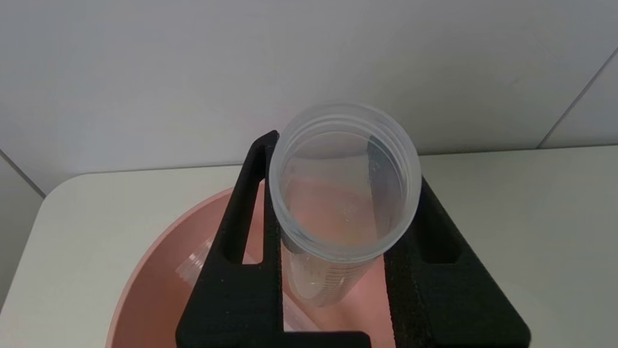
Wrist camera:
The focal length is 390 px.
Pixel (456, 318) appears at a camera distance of 6.8 cm.
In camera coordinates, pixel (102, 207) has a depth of 27.0 cm.
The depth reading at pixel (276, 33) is 20.1 cm.
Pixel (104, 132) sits 24.8 cm from the camera.
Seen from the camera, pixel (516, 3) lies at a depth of 20.4 cm.
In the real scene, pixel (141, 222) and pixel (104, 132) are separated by 6.6 cm, point to point.
